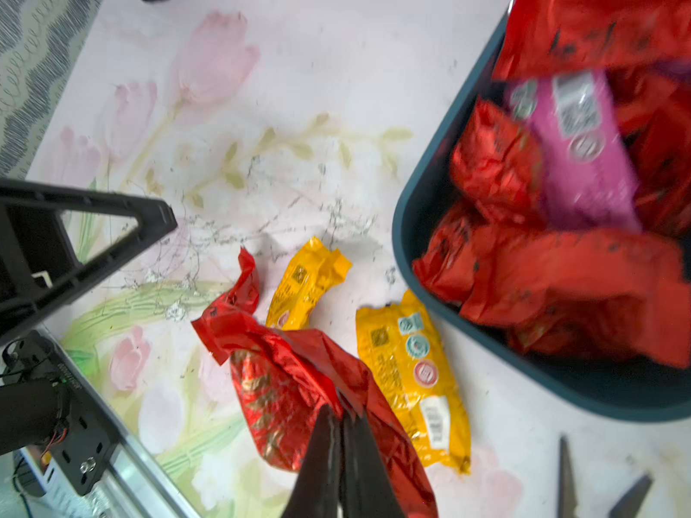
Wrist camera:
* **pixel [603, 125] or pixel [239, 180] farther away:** pixel [239, 180]
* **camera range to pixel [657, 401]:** 13.7 cm
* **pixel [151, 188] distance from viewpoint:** 32.5 cm
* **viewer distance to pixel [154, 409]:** 29.0 cm
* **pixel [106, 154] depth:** 35.3 cm
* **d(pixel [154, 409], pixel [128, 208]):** 24.1 cm
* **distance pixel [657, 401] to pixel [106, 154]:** 52.4 cm
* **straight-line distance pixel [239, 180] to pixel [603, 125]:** 28.0 cm
